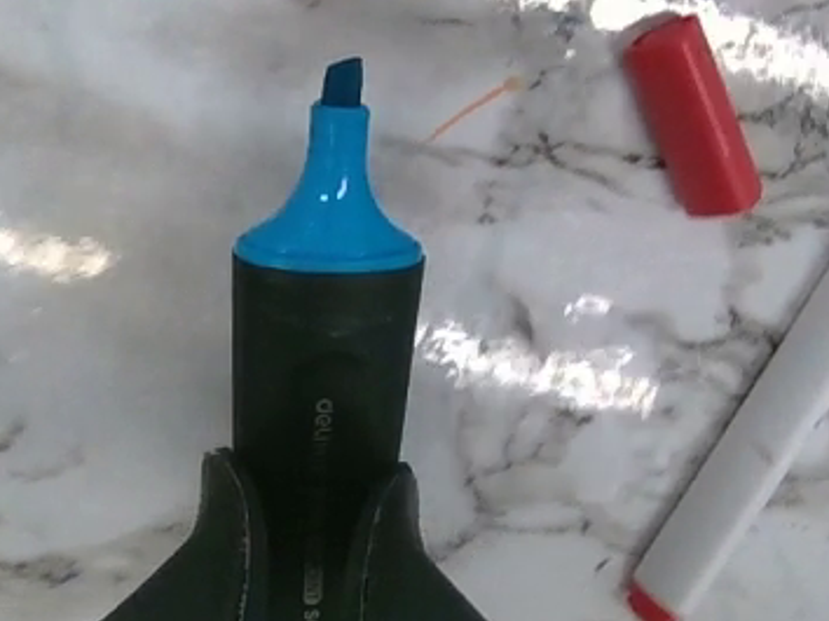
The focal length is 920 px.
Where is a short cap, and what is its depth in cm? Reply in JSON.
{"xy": [692, 113], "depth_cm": 14.1}
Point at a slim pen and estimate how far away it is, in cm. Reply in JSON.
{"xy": [806, 380], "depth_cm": 16.1}
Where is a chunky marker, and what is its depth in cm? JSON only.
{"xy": [326, 357], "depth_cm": 12.5}
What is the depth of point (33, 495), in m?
0.167
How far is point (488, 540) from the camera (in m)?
0.178
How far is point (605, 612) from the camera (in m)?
0.187
